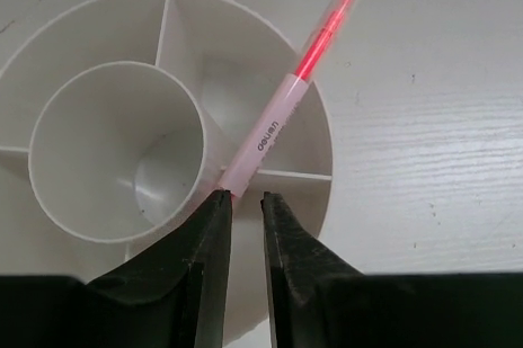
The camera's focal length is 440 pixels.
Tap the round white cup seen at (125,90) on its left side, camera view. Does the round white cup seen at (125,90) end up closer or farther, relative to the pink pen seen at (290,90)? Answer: closer
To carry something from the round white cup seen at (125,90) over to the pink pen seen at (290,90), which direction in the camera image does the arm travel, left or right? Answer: right
